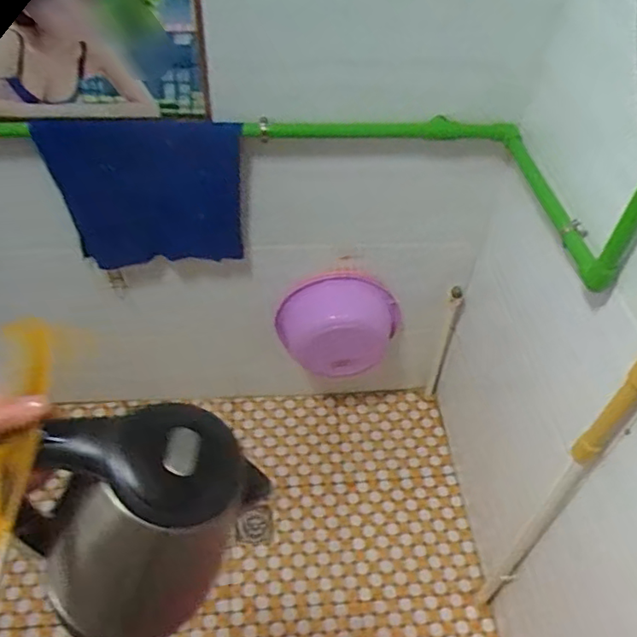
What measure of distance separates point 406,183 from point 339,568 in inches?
36.09

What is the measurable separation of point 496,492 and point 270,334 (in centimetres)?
70.6

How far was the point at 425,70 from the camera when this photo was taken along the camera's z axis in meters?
1.206

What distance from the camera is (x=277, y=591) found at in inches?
55.22

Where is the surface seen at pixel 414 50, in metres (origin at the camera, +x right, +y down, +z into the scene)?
(0.186, -0.520, 1.163)

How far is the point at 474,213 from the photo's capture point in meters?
1.358

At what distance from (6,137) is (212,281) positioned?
49.5cm

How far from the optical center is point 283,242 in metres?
1.355

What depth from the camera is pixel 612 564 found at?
122.7 cm

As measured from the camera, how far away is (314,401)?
5.779 feet

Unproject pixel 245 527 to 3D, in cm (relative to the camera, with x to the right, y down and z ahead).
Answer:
(-18.2, 52.1, 149.4)

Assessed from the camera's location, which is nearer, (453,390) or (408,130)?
(408,130)

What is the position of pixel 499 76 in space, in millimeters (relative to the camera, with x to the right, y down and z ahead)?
(371, -495, 1225)

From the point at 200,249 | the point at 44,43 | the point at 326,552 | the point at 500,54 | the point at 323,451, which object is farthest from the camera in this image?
the point at 323,451

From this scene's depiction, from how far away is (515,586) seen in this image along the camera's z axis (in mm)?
1347

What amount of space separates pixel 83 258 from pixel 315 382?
2.463ft

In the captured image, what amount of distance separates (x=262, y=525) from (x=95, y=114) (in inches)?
39.95

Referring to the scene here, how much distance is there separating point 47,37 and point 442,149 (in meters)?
0.740

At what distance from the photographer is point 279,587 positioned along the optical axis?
4.626ft

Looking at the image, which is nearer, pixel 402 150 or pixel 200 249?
pixel 402 150

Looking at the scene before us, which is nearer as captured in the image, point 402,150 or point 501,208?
point 402,150

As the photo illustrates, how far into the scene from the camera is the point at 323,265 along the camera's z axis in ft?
4.570

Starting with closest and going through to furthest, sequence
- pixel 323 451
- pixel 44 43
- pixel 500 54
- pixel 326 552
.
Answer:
1. pixel 44 43
2. pixel 500 54
3. pixel 326 552
4. pixel 323 451
